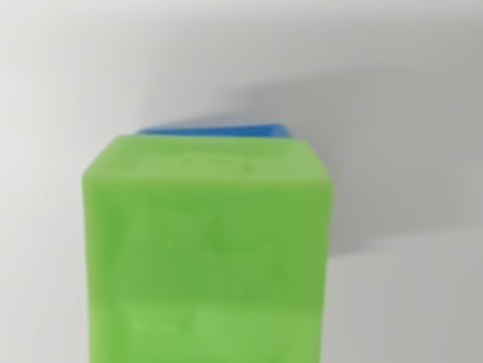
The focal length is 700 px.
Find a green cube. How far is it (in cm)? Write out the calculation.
Location: (206, 229)
Endpoints: (87, 261), (325, 268)
Apparent span = √((325 - 87)² + (268 - 261)²) = 238 px
Real span ≈ 5.5 cm
Distance = focal length · real span / apparent span = 700 · 5.5 / 238 = 16.2 cm
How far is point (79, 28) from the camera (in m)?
0.244
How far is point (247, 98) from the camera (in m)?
0.251
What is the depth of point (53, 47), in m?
0.246
